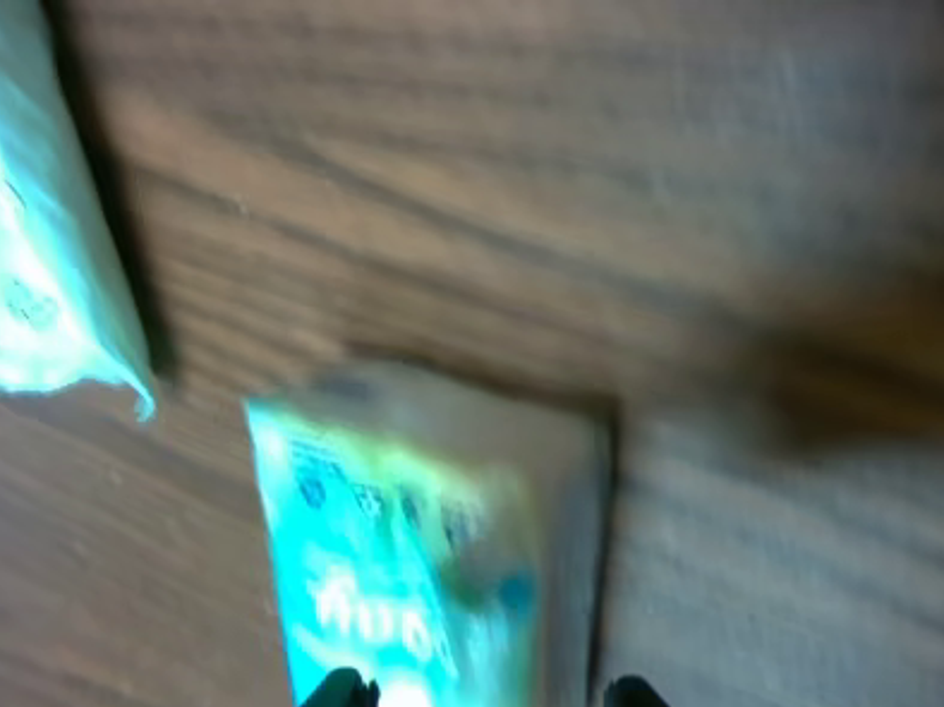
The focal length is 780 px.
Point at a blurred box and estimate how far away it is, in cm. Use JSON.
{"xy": [430, 588], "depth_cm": 10.9}
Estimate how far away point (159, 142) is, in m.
0.13
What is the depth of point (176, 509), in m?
0.18
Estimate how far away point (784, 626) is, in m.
0.12
